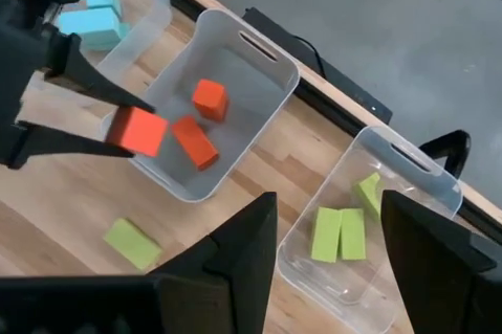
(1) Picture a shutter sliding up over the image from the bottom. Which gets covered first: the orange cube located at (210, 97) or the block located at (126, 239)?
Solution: The block
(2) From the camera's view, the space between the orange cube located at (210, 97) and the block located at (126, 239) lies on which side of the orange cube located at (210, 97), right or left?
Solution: Left
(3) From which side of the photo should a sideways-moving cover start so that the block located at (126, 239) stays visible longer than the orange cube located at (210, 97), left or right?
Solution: Right
